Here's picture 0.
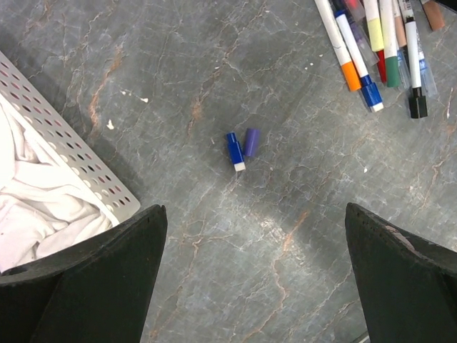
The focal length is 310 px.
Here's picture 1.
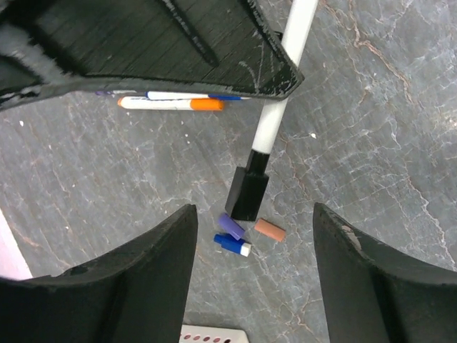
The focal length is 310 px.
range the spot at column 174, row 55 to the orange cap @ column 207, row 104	0.19 m
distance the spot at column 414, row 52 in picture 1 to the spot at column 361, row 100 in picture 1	0.05 m
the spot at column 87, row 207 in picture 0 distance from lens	0.31 m
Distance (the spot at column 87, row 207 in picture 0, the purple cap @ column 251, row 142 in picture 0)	0.17 m
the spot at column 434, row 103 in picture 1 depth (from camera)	0.21 m
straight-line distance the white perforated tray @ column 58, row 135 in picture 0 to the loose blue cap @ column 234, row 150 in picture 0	0.17 m
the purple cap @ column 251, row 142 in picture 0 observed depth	0.33 m
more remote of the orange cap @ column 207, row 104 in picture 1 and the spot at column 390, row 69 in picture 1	the orange cap @ column 207, row 104 in picture 1
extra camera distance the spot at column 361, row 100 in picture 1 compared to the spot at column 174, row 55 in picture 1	0.14 m
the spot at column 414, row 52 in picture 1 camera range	0.21 m
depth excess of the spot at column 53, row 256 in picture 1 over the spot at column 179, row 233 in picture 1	0.41 m
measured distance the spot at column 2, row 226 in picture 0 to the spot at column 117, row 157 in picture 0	0.12 m
